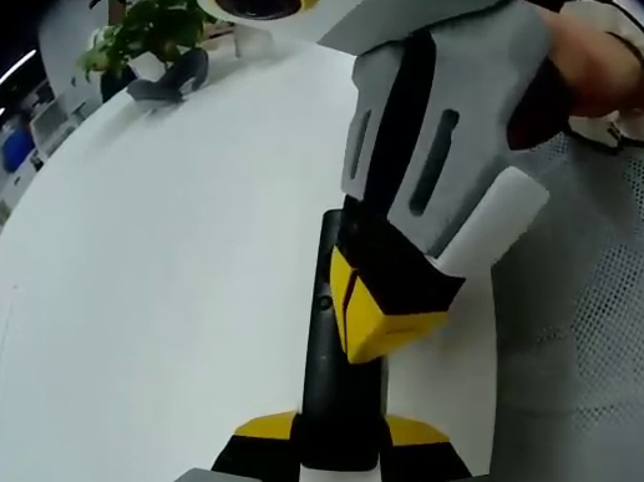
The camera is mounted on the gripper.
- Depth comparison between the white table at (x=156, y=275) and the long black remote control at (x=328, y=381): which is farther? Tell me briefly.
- The white table is the more distant one.
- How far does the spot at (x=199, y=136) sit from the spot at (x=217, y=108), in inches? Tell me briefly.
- Roughly 3.1in in a straight line.
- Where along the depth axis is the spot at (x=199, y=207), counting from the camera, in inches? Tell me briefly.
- About 8.1in from the camera.
